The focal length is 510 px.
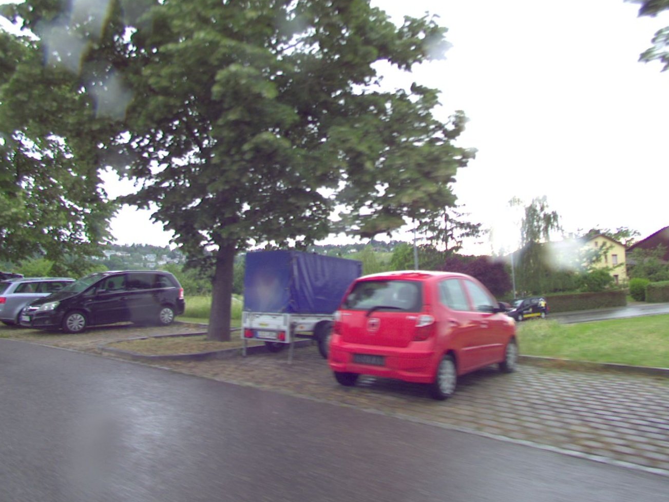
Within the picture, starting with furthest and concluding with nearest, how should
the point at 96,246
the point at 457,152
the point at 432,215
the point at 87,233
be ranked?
the point at 96,246 > the point at 87,233 > the point at 432,215 > the point at 457,152

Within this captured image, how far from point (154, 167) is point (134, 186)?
0.57m

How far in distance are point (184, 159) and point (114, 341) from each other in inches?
179

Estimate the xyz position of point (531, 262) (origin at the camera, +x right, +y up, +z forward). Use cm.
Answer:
(1897, -110, 5011)

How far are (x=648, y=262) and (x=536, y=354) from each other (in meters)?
59.6

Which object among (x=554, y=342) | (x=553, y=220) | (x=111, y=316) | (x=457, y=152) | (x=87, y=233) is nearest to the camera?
(x=457, y=152)

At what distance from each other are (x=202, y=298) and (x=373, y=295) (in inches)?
571

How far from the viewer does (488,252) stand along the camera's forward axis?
5162 centimetres

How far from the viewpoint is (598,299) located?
51574mm

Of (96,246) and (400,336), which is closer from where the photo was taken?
(400,336)

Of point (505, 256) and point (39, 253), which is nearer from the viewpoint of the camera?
point (39, 253)

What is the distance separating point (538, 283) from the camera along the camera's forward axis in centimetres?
5010

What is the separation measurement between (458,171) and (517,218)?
49.8 meters

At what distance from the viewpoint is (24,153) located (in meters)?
18.7

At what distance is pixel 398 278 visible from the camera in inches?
252

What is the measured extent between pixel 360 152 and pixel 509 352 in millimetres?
3735

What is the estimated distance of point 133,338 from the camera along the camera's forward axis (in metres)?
12.3

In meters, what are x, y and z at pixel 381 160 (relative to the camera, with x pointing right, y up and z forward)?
(0.75, 1.40, 8.23)

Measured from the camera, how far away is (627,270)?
6444 cm

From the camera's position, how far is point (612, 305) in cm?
5245

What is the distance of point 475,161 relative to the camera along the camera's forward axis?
9.75 meters

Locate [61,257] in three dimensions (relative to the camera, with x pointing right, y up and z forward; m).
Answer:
(-12.00, -0.26, 22.17)

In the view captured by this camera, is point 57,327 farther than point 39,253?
No
